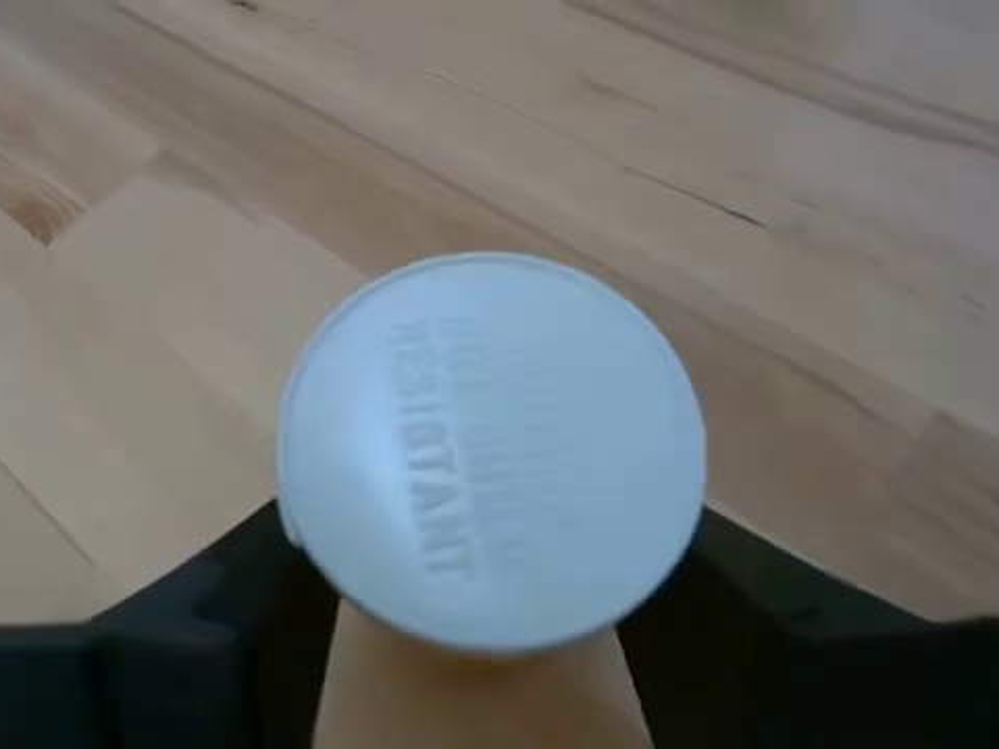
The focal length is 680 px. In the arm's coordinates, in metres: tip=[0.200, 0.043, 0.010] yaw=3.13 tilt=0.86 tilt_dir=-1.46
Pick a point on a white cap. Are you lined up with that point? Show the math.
White cap: at (496, 435)
Where the gripper would land if lowered vertically: (467, 492)
Error right in the image ≈ 0.005 m
Error up in the image ≈ -0.007 m (measured parallel to the ground, though from here the point appears above the landing spot)
Image right, in the arm's axes = (cos(yaw), sin(yaw)) = (cos(3.13), sin(3.13)) = (-1.000, 0.012)
Image up, in the arm's axes = (-sin(yaw), cos(yaw)) = (-0.012, -1.000)
Move = error right · image right + error up · image up = 0.005 · (-1.000, 0.012) + (-0.007) · (-0.012, -1.000) = (-0.005, 0.007) m
Target = tip + move = (0.200, 0.043) + (-0.005, 0.007) = (0.195, 0.050) m
Distance to move = √((-0.005)² + 0.007²) = 0.009 m
Lined up (within 0.02 m)? 0.009 < 0.02, so yes
